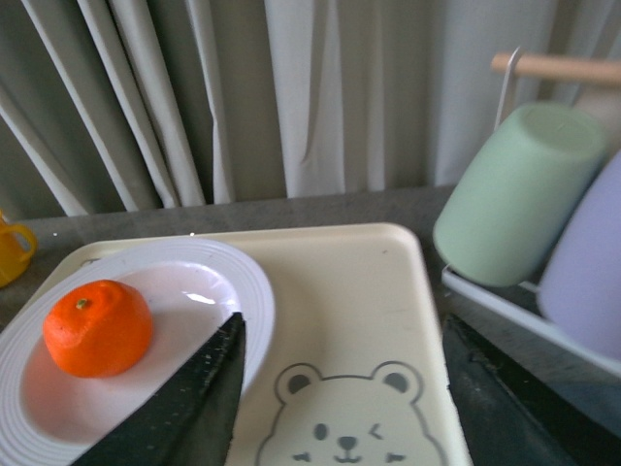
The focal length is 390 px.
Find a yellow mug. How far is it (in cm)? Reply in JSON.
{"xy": [14, 256], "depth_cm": 42.7}
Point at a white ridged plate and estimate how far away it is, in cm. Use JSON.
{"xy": [192, 281], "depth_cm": 36.5}
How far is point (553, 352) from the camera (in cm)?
27.3
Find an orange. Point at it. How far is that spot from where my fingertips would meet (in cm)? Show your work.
Where the fingertips would meet: at (341, 324), depth ~ 10.0 cm
Orange: at (98, 329), depth ~ 27.4 cm
Ahead = object depth - fingertip depth = 27.4 - 10.0 = 17.4 cm
Right of the fingertips ~ -15.9 cm
Down from the fingertips ~ 4.3 cm
Total distance = sqrt(ahead**2 + right**2 + down**2) = sqrt(17.4**2 + (-15.9)**2 + 4.3**2) = 24.0 cm
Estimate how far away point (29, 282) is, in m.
0.428
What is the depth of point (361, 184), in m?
0.473
